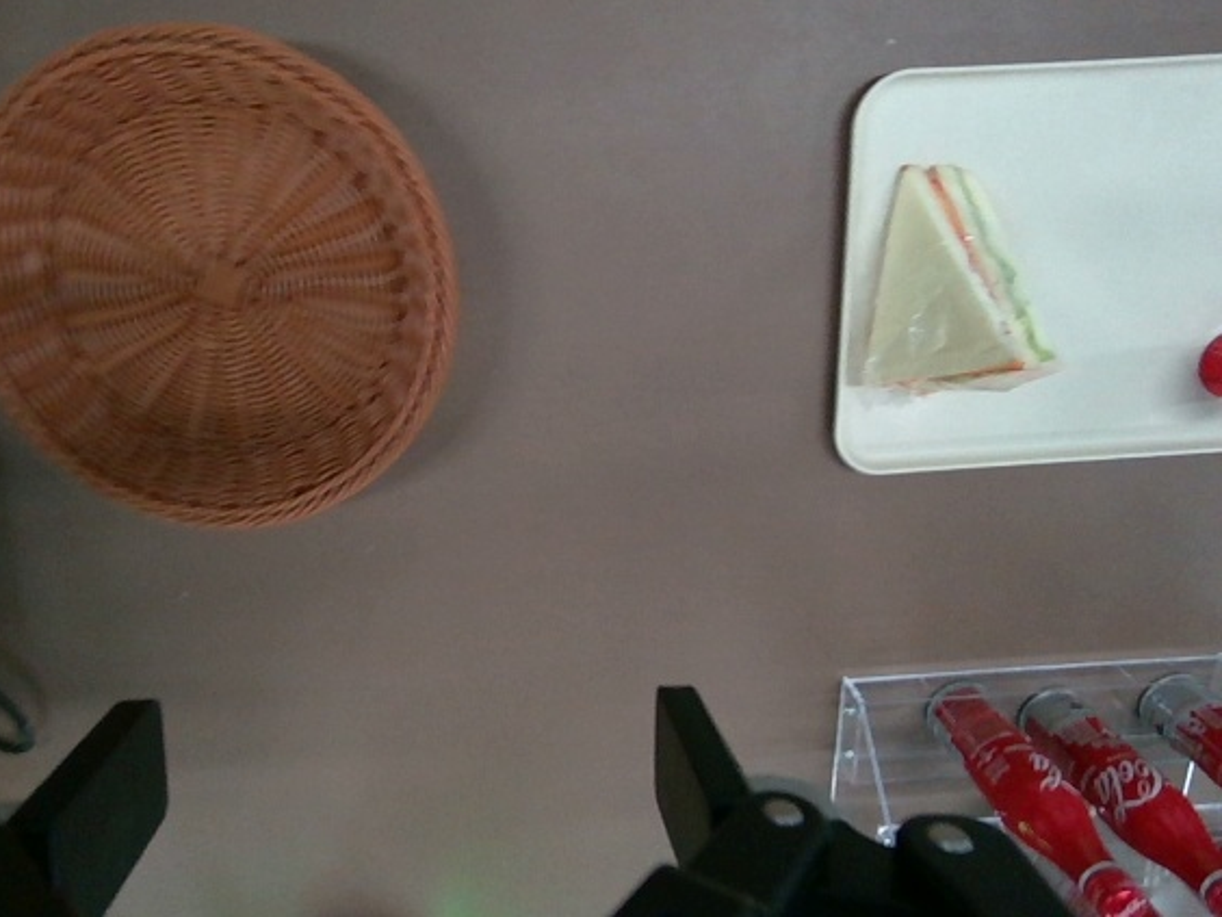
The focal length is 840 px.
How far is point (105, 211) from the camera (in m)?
0.513
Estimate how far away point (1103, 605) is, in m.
0.642
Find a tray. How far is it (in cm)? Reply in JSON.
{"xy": [1112, 430], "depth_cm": 59.9}
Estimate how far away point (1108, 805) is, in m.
0.566
